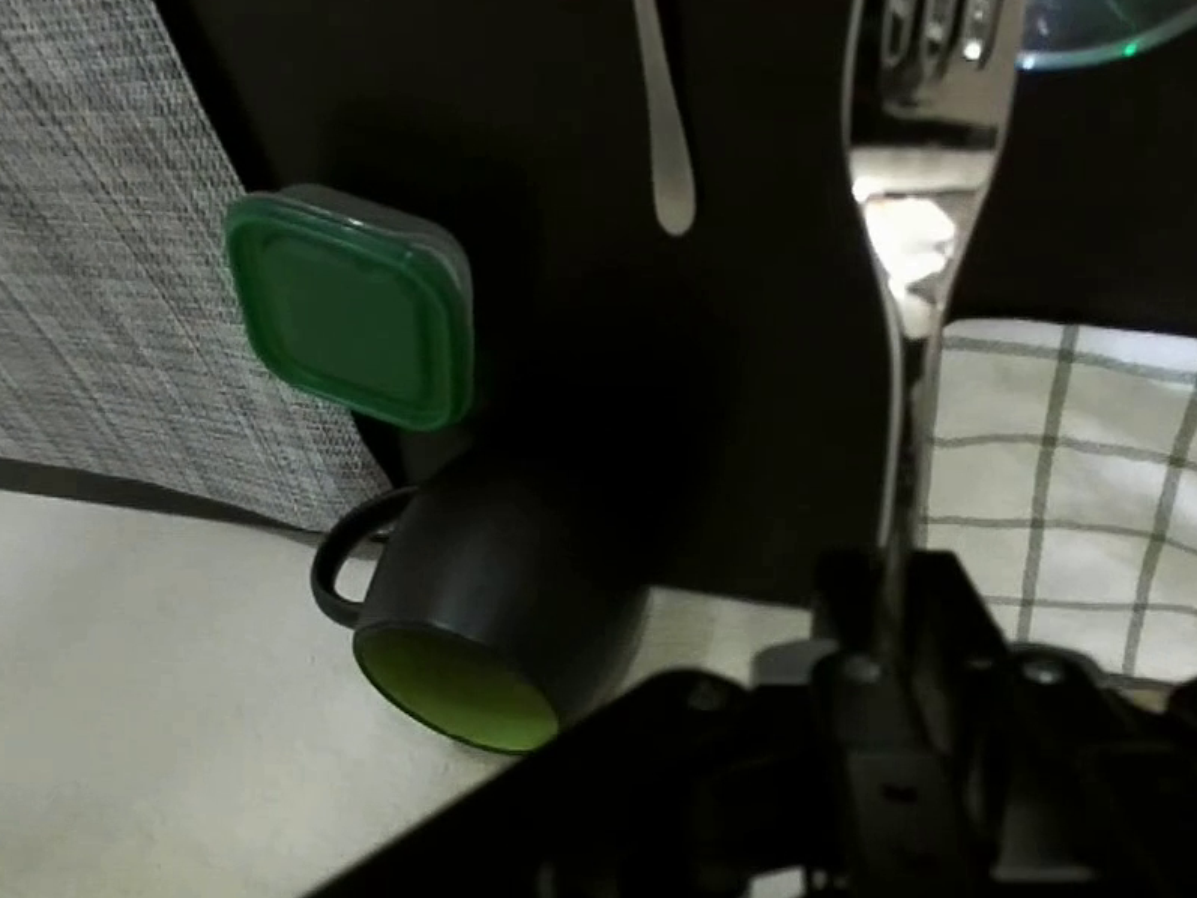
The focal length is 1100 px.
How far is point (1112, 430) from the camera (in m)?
0.347
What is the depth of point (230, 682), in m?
0.531
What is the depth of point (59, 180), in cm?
42.6
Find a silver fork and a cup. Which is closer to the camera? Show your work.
Silver fork: at (934, 12), depth ≈ 14.3 cm
Cup: at (493, 620), depth ≈ 38.8 cm
Compare the depths: 14.3 < 38.8
Closer to the camera: silver fork
